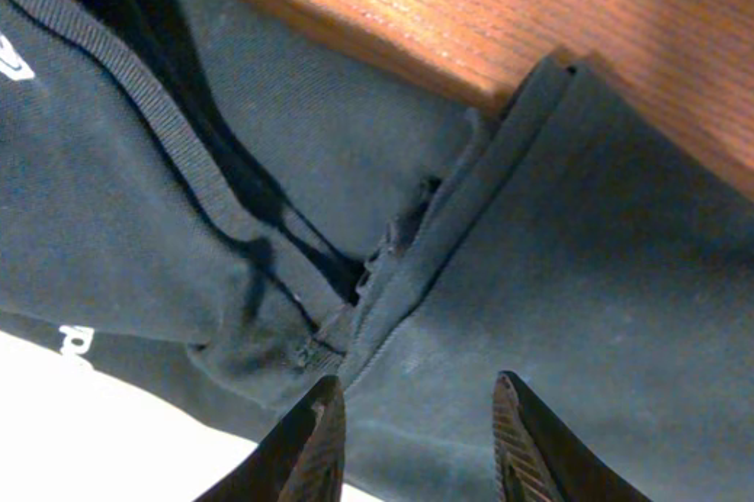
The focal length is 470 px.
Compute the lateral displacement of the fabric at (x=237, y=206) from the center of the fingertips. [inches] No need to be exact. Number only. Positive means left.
+2
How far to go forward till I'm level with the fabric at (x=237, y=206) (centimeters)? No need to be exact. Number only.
6
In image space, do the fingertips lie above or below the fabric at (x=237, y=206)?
below
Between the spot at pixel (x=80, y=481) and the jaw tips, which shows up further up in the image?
the jaw tips
